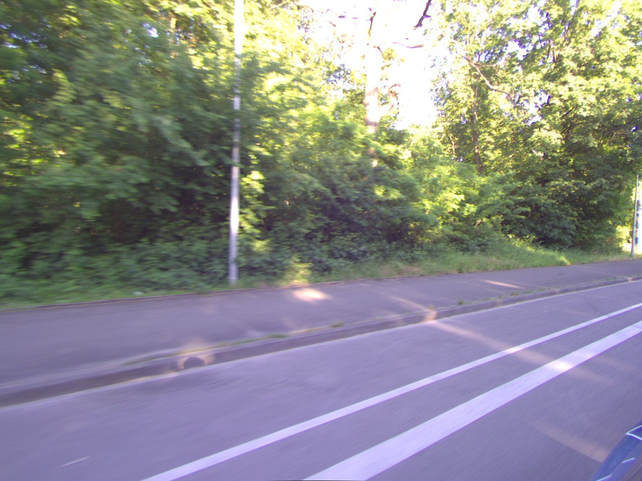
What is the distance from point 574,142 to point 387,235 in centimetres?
1774

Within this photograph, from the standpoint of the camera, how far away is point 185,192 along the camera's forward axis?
32.7 feet

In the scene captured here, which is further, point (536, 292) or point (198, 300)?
point (536, 292)

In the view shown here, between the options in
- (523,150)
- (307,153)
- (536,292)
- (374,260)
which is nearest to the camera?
(536,292)

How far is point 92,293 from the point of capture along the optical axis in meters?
7.46

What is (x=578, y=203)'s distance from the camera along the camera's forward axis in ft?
83.8

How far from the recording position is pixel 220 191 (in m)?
10.2

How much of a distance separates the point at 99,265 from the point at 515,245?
61.8 ft

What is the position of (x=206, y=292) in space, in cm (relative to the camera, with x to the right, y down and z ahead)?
(-244, 106, 846)

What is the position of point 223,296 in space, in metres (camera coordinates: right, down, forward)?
(-2.03, 1.11, 8.26)

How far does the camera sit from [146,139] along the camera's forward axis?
934 centimetres

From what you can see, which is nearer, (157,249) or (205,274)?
(157,249)

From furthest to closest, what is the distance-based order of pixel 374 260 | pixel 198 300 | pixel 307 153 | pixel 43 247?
pixel 374 260 > pixel 307 153 > pixel 43 247 > pixel 198 300

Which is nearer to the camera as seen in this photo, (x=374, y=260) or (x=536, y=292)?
(x=536, y=292)

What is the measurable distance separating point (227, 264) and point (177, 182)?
2216 millimetres

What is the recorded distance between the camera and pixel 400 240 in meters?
15.2

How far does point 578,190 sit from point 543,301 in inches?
664

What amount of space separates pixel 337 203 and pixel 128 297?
6.79 metres

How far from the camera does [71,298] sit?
23.4 ft

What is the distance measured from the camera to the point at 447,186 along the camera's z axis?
56.1ft

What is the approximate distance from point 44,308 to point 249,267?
4625 millimetres

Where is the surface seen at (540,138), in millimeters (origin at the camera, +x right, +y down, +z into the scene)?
(13078, -5835, 23723)

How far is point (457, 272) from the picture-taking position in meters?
14.1
